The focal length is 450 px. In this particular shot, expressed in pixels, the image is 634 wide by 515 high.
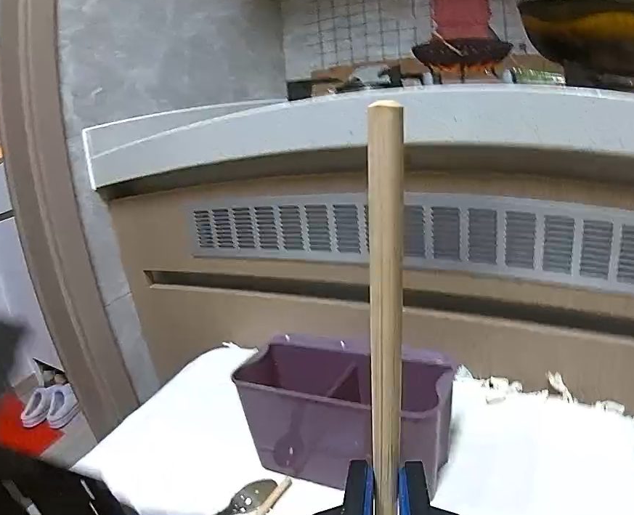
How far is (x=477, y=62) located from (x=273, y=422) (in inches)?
33.56

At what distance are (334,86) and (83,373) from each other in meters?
0.674

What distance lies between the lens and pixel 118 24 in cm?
68.6

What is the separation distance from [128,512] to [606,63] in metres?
0.676

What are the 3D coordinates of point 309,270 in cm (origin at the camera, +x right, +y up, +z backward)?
(-1.0, -1.6, -54.8)

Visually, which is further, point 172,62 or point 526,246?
point 172,62

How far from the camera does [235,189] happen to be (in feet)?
1.867

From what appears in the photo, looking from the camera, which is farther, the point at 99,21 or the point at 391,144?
the point at 99,21

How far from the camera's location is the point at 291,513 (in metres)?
0.347

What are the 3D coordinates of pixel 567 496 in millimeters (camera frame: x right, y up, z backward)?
(217, -201, -303)

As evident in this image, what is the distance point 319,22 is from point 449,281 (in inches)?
34.10

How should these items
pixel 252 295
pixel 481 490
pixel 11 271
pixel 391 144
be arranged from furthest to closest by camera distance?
pixel 11 271 → pixel 252 295 → pixel 481 490 → pixel 391 144

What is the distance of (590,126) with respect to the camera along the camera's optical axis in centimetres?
31.4

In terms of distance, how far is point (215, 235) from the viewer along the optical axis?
61.6 centimetres

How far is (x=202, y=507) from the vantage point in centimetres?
36.6

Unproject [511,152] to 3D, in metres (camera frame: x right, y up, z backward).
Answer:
(0.174, 0.104, -0.381)

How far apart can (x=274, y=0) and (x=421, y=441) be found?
1124 millimetres

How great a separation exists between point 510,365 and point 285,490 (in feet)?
0.899

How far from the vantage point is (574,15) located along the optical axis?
1.482ft

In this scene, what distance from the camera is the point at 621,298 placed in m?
0.358

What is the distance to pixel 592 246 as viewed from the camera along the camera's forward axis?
14.28 inches

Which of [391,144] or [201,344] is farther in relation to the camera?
[201,344]

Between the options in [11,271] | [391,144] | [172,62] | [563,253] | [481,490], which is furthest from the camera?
[11,271]
